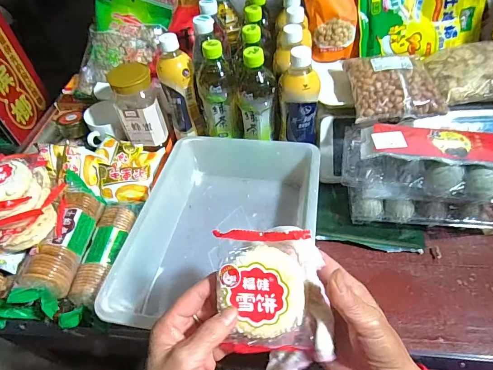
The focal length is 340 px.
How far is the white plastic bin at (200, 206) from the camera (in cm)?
50.6
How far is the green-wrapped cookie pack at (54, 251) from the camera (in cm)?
46.9
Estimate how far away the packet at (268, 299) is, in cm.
28.9
